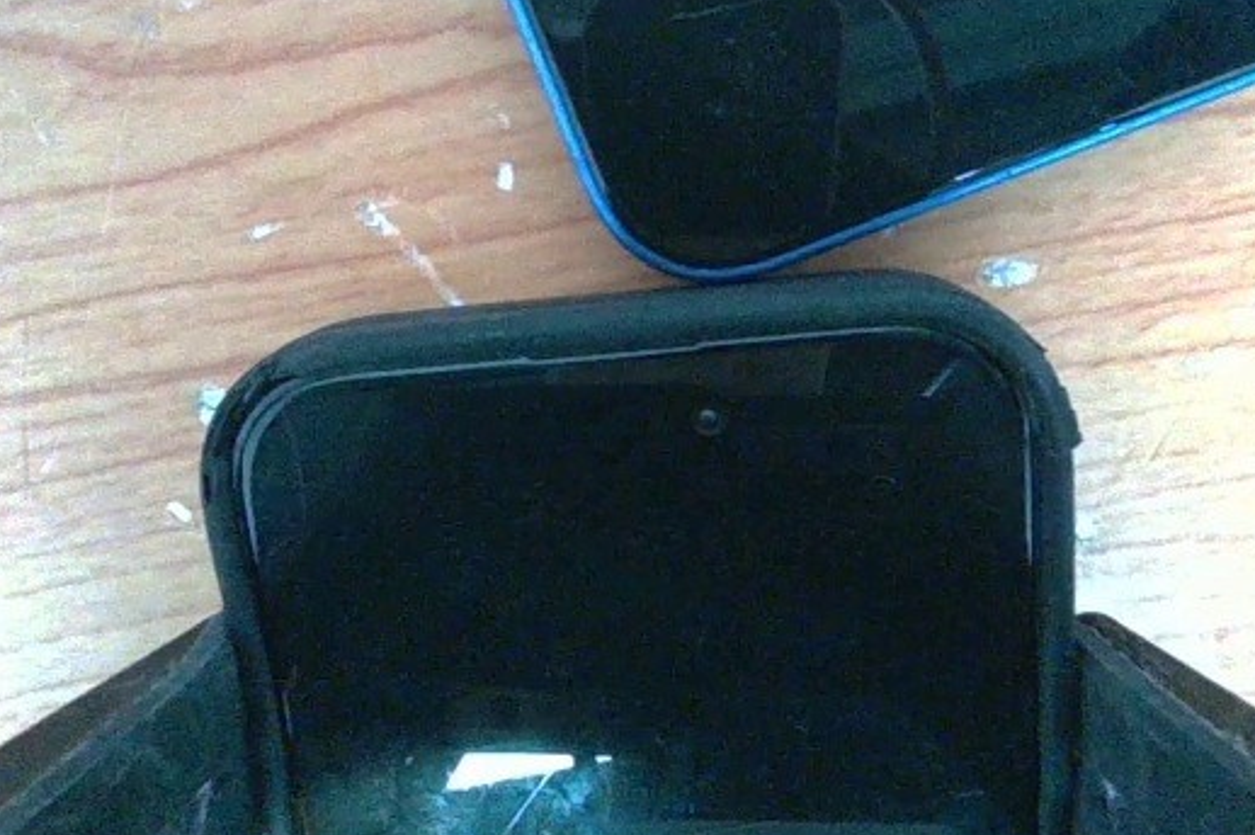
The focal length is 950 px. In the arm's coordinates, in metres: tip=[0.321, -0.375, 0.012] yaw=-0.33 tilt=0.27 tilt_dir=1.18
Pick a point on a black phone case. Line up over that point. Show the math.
Black phone case: at (651, 469)
Spot straight below the gripper: (656, 673)
Error right in the picture ~ 0.000 m
Error up in the picture ~ 0.025 m
Picture right, in the arm's axes = (cos(yaw), sin(yaw)) = (cos(-0.33), sin(-0.33)) = (0.946, -0.324)
Picture up, in the arm's axes = (-sin(yaw), cos(yaw)) = (0.324, 0.946)
Move = error right * picture right + error up * picture up = 0.000 * (0.946, -0.324) + 0.025 * (0.324, 0.946) = (0.008, 0.024) m
New position = tip + move = (0.321, -0.375) + (0.008, 0.024) = (0.329, -0.351) m
Distance to move = sqrt(0.008**2 + 0.024**2) = 0.025 m
Lined up before the move (within 0.02 m)? 0.025 >= 0.02, so no
